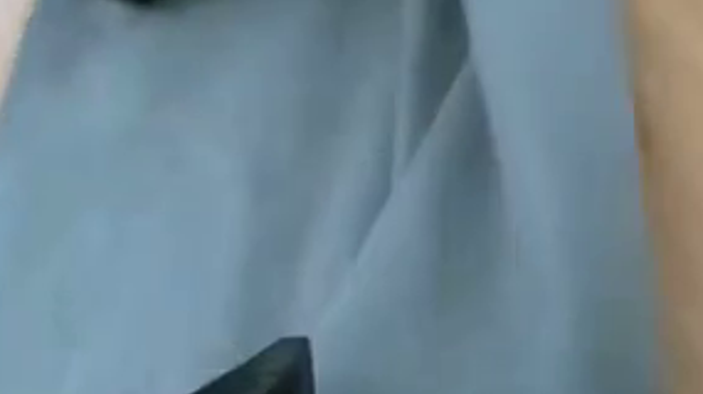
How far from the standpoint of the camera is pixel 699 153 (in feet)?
0.547

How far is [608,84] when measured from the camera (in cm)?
18.2

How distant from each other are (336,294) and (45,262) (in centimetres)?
9.2

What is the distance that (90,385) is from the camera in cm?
19.7

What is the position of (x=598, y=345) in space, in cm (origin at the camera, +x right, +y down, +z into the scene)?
(4.7, 2.9, 14.7)

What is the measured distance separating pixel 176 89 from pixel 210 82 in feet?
0.036

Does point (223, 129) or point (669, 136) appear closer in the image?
point (669, 136)

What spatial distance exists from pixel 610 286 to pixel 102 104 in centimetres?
16.0

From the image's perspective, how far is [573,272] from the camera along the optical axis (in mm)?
156

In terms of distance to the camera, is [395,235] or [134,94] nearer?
[395,235]

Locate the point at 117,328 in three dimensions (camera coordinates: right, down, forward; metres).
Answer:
(-0.058, 0.033, 0.205)

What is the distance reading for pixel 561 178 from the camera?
0.553 ft

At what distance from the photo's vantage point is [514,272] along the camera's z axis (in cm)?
16.6

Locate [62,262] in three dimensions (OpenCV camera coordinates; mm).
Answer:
(-77, 18, 226)

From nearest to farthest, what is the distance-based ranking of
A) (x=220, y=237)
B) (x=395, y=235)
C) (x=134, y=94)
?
(x=395, y=235), (x=220, y=237), (x=134, y=94)

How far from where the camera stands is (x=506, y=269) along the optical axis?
0.550 ft

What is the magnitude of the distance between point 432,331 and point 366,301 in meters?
0.017

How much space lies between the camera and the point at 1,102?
281 mm

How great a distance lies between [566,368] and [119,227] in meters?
0.132

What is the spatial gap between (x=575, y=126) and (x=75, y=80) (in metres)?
0.157

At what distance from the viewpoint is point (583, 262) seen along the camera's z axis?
15.7 centimetres

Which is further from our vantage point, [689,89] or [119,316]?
[119,316]

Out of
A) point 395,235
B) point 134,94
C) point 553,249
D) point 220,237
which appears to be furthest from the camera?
point 134,94
